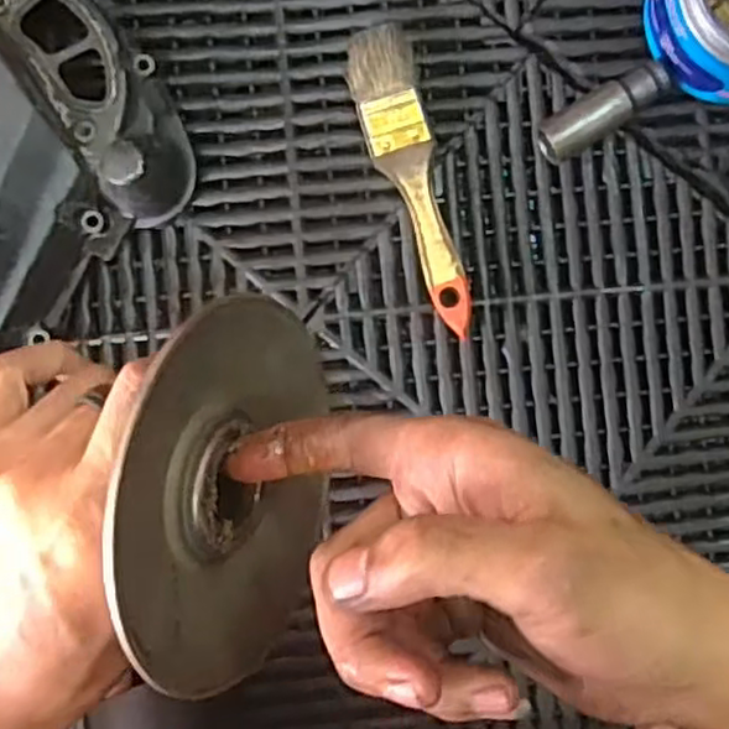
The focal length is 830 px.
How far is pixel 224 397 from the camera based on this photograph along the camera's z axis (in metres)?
0.287

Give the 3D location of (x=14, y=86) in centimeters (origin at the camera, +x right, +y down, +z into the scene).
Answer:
(-16.9, -13.6, 41.7)

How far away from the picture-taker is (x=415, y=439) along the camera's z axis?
0.247 m

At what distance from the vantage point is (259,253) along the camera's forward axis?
0.485 meters

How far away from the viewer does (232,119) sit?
1.600ft

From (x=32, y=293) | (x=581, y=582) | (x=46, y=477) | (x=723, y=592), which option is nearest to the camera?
(x=581, y=582)

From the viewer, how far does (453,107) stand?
47.3 cm

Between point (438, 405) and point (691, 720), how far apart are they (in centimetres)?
26.1

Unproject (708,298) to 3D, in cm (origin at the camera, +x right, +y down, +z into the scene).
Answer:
(20.3, -3.9, 47.0)

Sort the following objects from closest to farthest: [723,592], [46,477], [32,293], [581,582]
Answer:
[581,582] → [723,592] → [46,477] → [32,293]

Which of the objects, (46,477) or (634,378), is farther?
(634,378)

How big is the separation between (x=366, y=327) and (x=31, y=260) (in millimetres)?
178

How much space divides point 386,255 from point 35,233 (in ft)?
0.603

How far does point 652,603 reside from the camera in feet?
0.700

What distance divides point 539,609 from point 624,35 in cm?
37.9

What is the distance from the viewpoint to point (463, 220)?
0.479 meters

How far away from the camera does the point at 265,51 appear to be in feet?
1.577

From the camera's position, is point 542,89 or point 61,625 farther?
point 542,89

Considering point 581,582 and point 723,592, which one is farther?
point 723,592

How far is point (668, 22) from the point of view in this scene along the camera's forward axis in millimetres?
420

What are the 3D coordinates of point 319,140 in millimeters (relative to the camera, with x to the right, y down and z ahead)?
(-25, -131, 482)

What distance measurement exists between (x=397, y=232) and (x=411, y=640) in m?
0.284

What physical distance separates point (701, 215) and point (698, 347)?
0.077 meters
